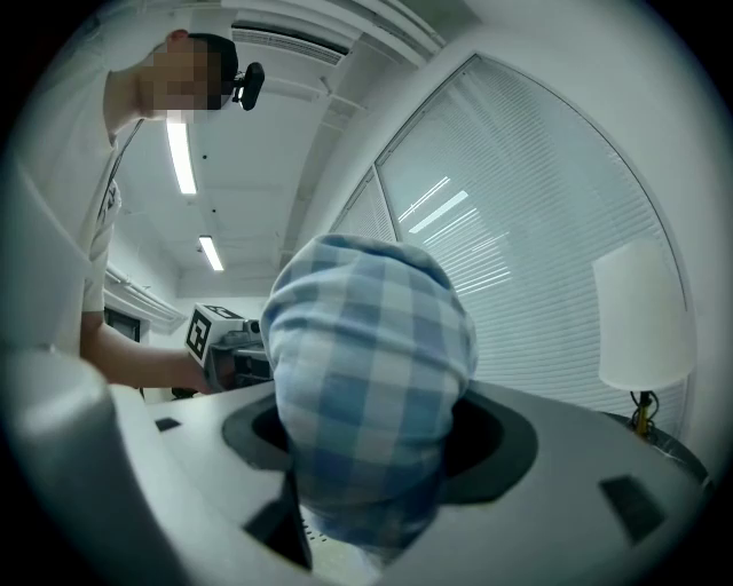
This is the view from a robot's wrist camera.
Question: the cloth at pixel 372,388 or point 321,165 nearer to camera
Answer: cloth at pixel 372,388

Question: Depth to point 495,346, please. Measure in inches. Leave out the unit.
Answer: 23.4

Question: So how far away from us is point 373,157 in this picture, in inches? Leave out the unit.
Answer: 46.1

